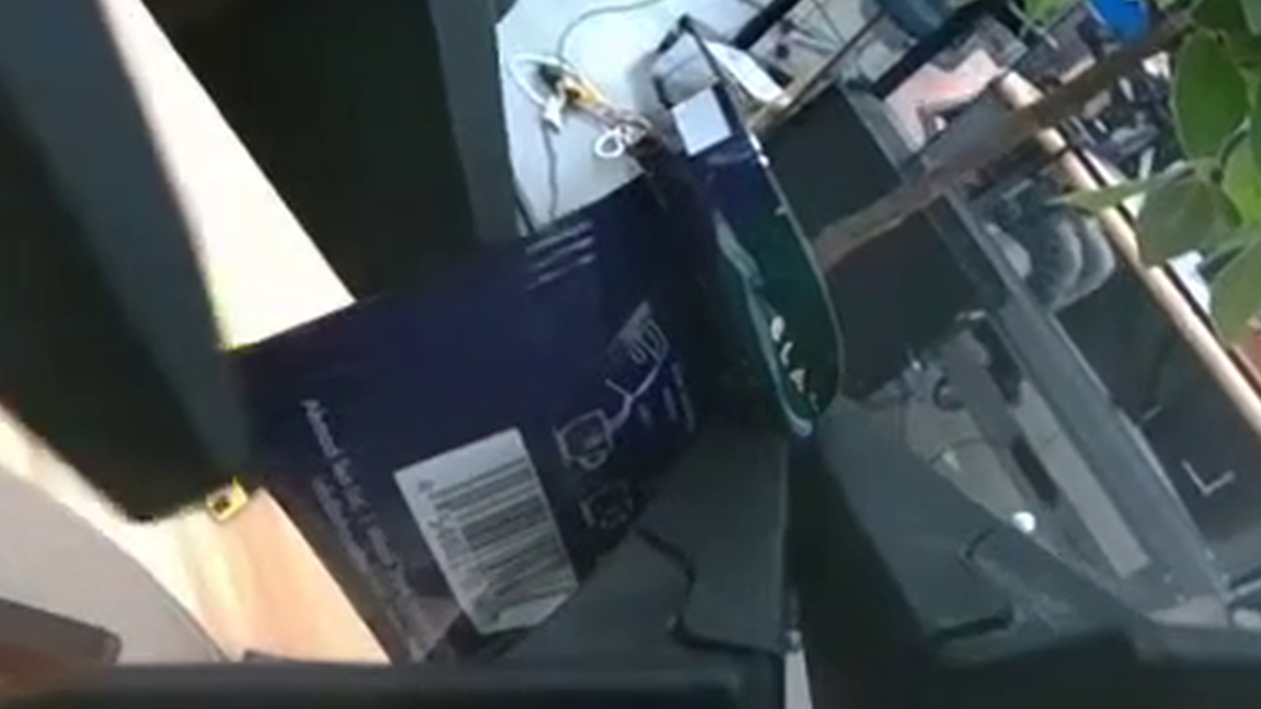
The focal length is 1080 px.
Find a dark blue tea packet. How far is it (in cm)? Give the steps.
Pixel: (494, 451)
Endpoints: (308, 535), (807, 256)
Apparent size = √((807 - 308)² + (535 - 256)²) = 572 px
Physical size ≈ 5.3 cm
Depth = focal length × physical size / apparent size = 1080 × 5.3 / 572 = 10.0 cm
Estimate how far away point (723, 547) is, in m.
0.071
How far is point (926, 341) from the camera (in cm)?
243.5
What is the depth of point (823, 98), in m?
2.434
